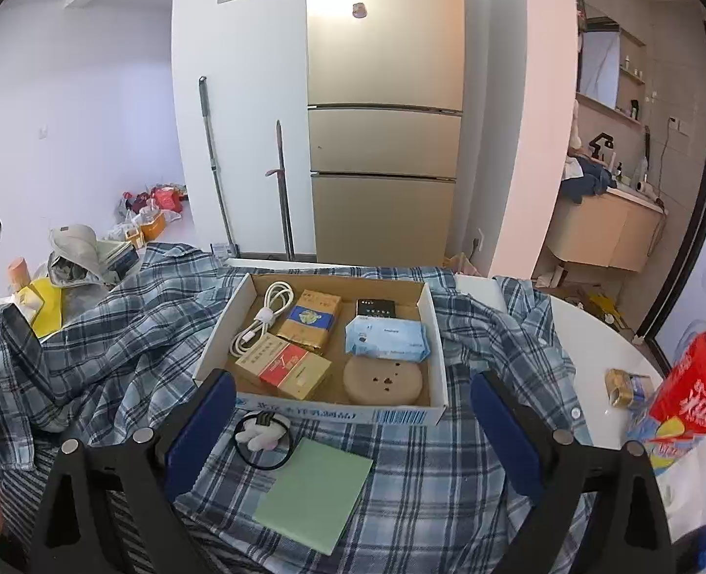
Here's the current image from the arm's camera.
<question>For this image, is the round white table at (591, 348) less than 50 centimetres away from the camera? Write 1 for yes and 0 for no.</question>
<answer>1</answer>
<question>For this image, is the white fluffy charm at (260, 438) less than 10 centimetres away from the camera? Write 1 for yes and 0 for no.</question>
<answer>0</answer>
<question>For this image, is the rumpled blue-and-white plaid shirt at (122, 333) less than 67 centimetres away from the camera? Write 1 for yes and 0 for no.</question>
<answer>1</answer>
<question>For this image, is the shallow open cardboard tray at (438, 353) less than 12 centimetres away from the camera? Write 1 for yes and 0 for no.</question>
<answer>0</answer>
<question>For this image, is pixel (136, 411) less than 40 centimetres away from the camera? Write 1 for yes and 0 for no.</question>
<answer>1</answer>
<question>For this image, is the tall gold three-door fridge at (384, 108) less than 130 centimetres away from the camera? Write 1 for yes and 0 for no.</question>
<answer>1</answer>
